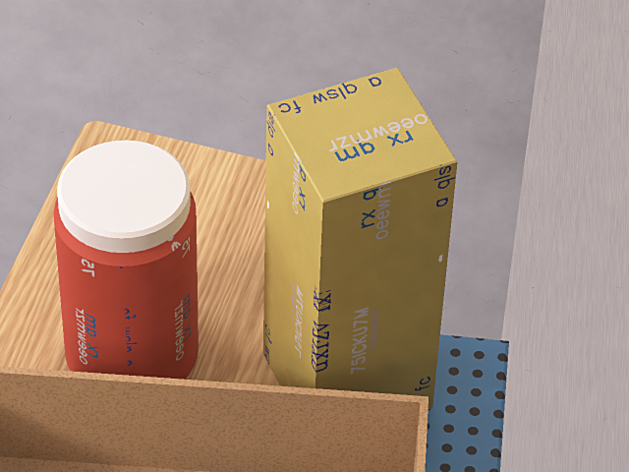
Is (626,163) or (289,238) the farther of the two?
(626,163)

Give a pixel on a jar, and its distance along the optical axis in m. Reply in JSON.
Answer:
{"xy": [128, 262], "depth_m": 1.226}

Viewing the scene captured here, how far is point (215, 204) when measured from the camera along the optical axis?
4.632 ft

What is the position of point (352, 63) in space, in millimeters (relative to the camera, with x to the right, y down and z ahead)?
(26, -117, 1660)

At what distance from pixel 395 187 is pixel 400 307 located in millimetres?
93

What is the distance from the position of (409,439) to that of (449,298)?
0.588m

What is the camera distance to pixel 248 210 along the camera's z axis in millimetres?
1409

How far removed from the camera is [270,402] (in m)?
1.236

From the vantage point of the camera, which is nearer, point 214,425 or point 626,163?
point 214,425

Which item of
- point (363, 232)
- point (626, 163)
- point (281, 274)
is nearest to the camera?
point (363, 232)

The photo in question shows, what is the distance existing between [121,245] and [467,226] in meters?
0.591

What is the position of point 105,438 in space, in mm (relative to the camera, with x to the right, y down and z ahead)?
(-108, 104, 1268)

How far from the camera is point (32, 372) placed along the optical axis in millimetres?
1233

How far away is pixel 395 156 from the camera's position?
1.172 m

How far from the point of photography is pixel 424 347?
4.176 feet

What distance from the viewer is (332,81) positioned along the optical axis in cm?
167.5

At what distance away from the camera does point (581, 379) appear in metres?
2.517

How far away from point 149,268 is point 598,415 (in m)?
1.320
